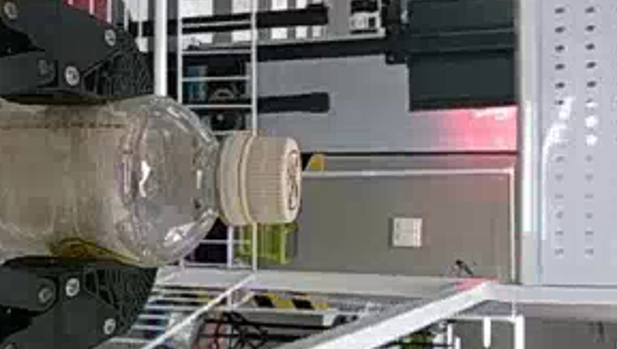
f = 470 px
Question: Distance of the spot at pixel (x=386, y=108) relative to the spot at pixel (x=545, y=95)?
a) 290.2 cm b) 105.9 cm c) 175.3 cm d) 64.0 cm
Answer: c) 175.3 cm

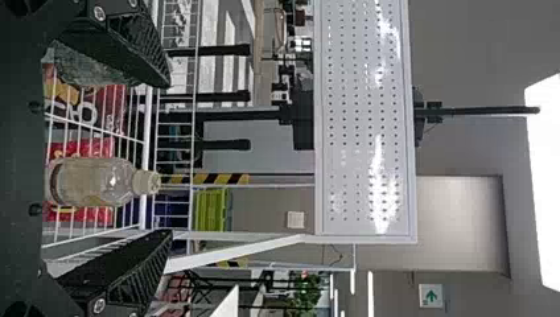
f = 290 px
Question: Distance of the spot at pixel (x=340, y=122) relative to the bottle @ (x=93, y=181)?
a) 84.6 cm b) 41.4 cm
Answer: b) 41.4 cm

